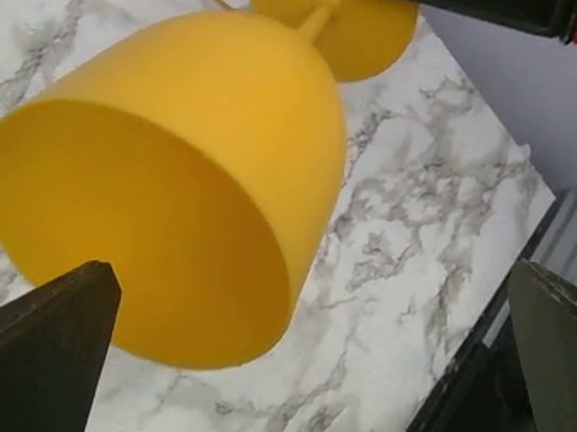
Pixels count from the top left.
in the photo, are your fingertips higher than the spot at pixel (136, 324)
yes

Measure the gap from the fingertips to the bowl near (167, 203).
0.036 m

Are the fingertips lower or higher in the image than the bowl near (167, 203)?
lower

